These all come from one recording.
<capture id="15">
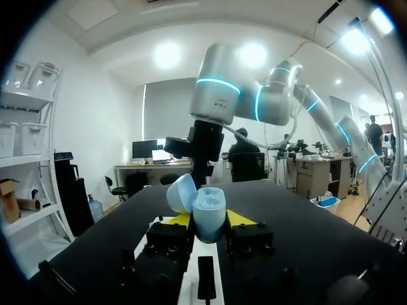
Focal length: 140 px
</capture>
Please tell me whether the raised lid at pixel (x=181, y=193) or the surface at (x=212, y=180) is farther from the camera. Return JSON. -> {"answer": "surface at (x=212, y=180)"}
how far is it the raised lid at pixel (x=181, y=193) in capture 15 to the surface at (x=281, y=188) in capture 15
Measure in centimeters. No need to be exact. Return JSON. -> {"answer_cm": 58}
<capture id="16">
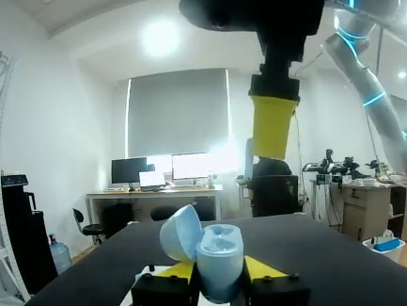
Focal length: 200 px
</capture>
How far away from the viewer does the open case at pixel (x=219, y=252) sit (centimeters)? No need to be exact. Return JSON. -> {"answer_cm": 9}
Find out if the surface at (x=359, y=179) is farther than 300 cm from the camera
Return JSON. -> {"answer": false}
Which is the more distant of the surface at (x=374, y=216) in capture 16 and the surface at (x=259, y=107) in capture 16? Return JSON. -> {"answer": "surface at (x=374, y=216) in capture 16"}
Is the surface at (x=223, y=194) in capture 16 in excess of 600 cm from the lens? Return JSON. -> {"answer": false}
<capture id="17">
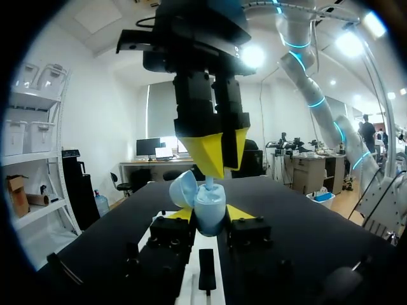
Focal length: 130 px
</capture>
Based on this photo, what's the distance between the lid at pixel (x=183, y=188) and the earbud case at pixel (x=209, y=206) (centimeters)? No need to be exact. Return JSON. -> {"answer_cm": 3}
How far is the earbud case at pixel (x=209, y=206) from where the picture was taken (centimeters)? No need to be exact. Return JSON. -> {"answer_cm": 10}
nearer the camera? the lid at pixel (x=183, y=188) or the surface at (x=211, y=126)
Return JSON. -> {"answer": "surface at (x=211, y=126)"}
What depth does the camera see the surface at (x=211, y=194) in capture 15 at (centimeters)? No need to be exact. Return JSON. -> {"answer_cm": 12}
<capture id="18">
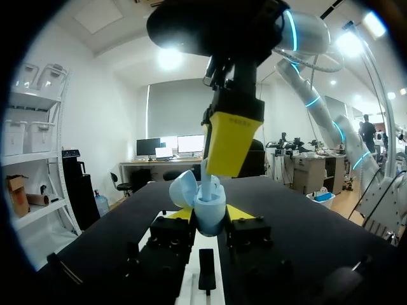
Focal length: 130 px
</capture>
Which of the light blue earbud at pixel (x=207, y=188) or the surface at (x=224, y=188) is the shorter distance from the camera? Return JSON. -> {"answer": "light blue earbud at pixel (x=207, y=188)"}
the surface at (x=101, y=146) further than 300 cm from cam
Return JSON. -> {"answer": false}
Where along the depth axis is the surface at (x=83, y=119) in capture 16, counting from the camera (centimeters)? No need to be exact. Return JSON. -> {"answer_cm": 224}
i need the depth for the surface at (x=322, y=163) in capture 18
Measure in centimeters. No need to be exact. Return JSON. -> {"answer_cm": 133}
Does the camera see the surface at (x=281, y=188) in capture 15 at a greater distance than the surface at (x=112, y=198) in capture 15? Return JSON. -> {"answer": false}
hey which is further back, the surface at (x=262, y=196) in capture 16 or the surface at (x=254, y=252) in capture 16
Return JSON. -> {"answer": "surface at (x=262, y=196) in capture 16"}
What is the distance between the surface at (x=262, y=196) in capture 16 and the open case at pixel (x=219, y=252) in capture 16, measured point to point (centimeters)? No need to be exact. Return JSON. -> {"answer_cm": 153}
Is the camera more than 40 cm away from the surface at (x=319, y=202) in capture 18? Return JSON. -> {"answer": true}
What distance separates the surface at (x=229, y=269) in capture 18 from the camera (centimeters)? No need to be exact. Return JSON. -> {"answer_cm": 15}
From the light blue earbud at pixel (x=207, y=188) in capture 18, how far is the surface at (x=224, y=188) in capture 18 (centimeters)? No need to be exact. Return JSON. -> {"answer_cm": 50}
